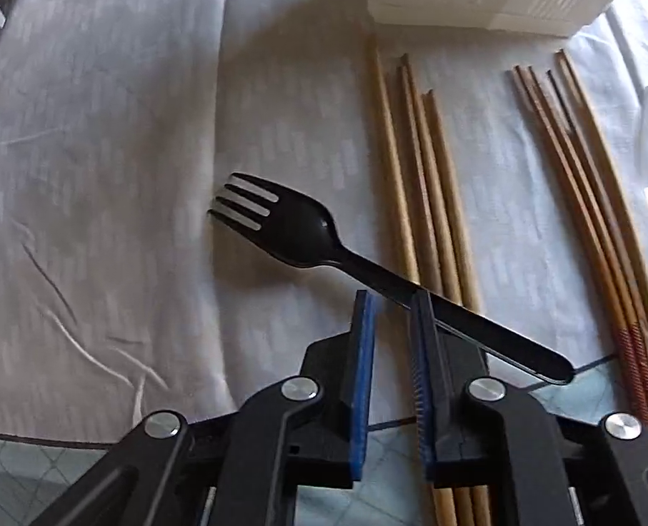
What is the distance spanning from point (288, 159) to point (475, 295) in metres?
0.098

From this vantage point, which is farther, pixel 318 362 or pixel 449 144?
pixel 449 144

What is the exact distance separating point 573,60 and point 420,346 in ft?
0.690

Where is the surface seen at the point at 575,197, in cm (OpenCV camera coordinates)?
(12.1, -2.9, 18.6)

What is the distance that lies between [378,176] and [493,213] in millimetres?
55

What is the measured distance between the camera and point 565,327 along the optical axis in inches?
7.03

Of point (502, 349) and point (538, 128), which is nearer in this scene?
point (502, 349)

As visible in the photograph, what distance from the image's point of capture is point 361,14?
0.652 ft

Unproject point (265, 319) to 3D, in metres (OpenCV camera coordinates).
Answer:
(-0.023, 0.022, 0.172)

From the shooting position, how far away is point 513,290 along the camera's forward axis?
180 mm

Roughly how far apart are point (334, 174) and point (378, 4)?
88 mm

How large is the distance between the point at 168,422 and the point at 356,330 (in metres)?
0.049

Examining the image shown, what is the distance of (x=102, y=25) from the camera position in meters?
0.189

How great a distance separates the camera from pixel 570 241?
0.186m

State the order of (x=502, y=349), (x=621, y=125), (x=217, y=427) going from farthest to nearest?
(x=621, y=125) > (x=502, y=349) > (x=217, y=427)

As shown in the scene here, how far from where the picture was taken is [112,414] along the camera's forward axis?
0.161 m

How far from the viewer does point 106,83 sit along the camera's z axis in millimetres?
184

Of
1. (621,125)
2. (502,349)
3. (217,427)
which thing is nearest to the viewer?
(217,427)

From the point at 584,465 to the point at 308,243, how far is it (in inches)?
4.75

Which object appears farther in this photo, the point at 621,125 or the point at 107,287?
the point at 621,125

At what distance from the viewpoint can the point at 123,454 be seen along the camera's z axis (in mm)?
67

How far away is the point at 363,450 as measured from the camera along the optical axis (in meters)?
0.076

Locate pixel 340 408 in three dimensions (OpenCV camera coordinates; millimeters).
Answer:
(3, 29, 83)
